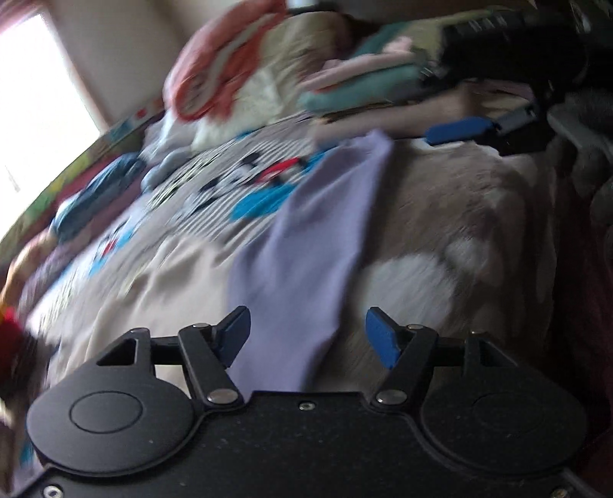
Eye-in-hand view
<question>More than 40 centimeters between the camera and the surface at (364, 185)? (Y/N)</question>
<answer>N</answer>
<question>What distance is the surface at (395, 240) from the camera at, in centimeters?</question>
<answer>~21.4 centimeters</answer>
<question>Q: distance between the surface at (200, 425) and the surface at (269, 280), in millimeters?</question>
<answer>~194 millimeters</answer>
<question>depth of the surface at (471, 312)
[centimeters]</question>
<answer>~15.0 centimeters</answer>
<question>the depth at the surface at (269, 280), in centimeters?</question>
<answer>~24.2 centimeters</answer>
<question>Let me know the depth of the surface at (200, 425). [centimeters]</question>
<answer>~4.8 centimeters</answer>
